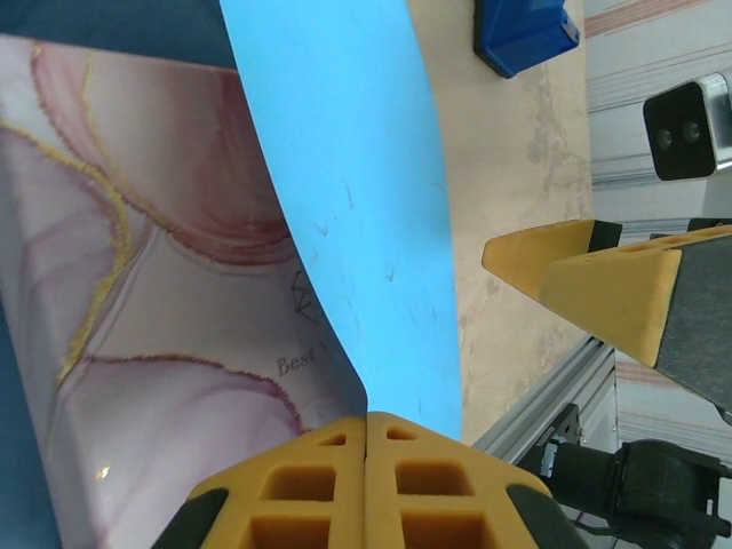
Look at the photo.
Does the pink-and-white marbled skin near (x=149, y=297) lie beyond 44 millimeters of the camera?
yep
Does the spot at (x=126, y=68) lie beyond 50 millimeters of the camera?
yep
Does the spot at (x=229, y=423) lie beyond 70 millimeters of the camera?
yep
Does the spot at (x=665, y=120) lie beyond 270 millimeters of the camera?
nope
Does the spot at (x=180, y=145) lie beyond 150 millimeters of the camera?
nope
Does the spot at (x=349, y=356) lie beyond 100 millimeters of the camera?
yep
